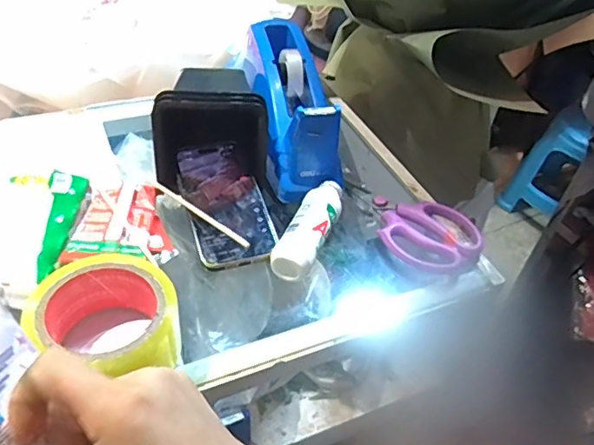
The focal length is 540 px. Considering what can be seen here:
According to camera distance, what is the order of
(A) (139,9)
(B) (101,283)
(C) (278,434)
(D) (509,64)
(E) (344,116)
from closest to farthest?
(B) (101,283), (C) (278,434), (E) (344,116), (A) (139,9), (D) (509,64)

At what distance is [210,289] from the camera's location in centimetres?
49.8

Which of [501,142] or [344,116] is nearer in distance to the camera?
[344,116]

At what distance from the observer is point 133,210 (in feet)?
1.608

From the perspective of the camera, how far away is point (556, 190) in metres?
1.888

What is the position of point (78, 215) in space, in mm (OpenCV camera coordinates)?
(-190, -6, 471)

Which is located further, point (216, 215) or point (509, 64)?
point (509, 64)

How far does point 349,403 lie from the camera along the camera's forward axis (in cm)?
57.8

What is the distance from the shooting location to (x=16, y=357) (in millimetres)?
257

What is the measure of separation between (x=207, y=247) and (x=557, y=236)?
66.8 centimetres

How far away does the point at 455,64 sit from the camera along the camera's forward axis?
2.219 ft

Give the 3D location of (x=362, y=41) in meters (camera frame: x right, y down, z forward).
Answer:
(0.097, -0.269, 0.802)

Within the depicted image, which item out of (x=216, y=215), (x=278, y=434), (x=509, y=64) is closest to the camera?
(x=216, y=215)

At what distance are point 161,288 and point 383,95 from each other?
0.507 metres

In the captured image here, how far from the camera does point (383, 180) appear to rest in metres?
0.623

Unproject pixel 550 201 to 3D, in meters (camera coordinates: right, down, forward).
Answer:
(0.782, -0.066, 1.663)

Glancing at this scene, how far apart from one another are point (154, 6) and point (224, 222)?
58.1 centimetres

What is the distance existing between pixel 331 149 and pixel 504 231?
130.6 centimetres

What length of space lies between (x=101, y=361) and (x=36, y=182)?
0.210 m

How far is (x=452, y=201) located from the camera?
2.866 feet

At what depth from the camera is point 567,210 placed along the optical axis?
88.4cm

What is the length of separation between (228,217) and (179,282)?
73 millimetres

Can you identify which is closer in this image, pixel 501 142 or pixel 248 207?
pixel 248 207
